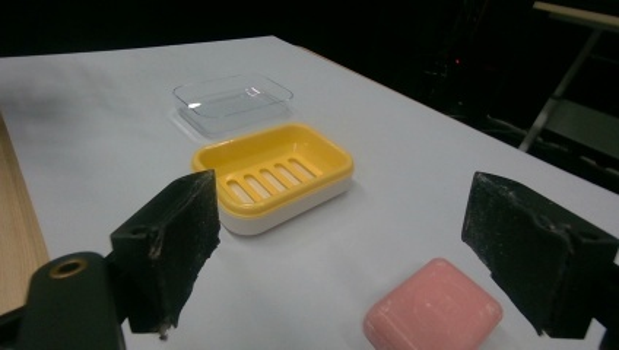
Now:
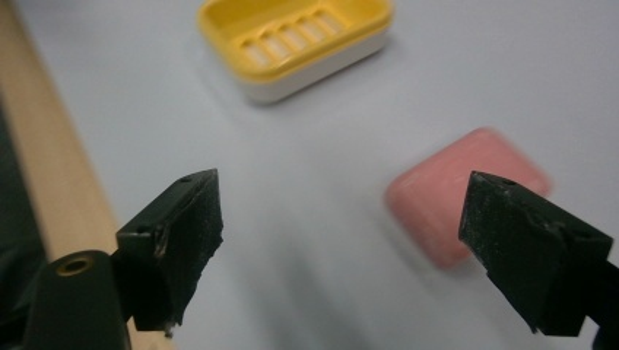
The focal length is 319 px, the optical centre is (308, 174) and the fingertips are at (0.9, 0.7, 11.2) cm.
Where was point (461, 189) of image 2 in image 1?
[433, 314]
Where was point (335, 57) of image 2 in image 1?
[311, 198]
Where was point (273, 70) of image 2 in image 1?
[256, 207]
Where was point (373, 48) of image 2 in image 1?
[338, 191]
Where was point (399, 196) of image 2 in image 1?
[380, 321]
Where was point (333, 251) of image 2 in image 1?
out of view
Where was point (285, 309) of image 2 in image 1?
out of view
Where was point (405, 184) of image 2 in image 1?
[384, 309]
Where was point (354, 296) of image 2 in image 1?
out of view
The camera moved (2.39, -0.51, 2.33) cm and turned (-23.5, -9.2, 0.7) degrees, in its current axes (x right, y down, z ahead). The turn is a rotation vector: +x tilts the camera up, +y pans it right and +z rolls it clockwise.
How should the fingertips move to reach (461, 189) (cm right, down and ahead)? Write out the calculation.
Same point in image 1: (433, 314)
Lens distortion: small
Without the rotation = (433, 314) rotated by (23.5, 9.2, -0.7) degrees = (483, 178)
Disparity in x = 483 − 461 = 22 px
Pixels from centre = 483 − 308 = 175 px
Depth = (focal length × move right − pixels from centre × move ahead) / disparity = (319 × 2.39 − 175 × 2.33) / 22 = (762.41 − 407.75) / 22 = 354.66 / 22 = 16.1 cm
Right of the camera = (x − centre x) × depth / focal length = (461 − 308) × 16.1 / 319 = 7.7 cm
Down from the camera = (y − centre y) × depth / focal length = (189 − 174) × 16.1 / 319 = 0.8 cm
From the fingertips = (right, down, depth) − fingertips = (7.7, 0.8, 16.1) − (0.9, 0.7, 11.2) = (6.8, 0.1, 4.9) cm
Between the fingers? no
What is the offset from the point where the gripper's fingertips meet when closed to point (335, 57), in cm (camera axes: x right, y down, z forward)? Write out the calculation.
Same point in image 1: (311, 198)
Lens distortion: small
Without the rotation = (311, 198) rotated by (23.5, 9.2, -0.7) degrees = (365, 62)
Disparity in x = 365 − 335 = 30 px
Pixels from centre = 365 − 308 = 57 px
Depth = (focal length × move right − pixels from centre × move ahead) / disparity = (319 × 2.39 − 57 × 2.33) / 30 = (762.41 − 132.81) / 30 = 629.6 / 30 = 21.0 cm
Right of the camera = (x − centre x) × depth / focal length = (335 − 308) × 21.0 / 319 = 1.8 cm
Down from the camera = (y − centre y) × depth / focal length = (57 − 174) × 21.0 / 319 = -7.7 cm
From the fingertips = (right, down, depth) − fingertips = (1.8, -7.7, 21.0) − (0.9, 0.7, 11.2) = (0.9, -8.4, 9.8) cm
Between the fingers? no
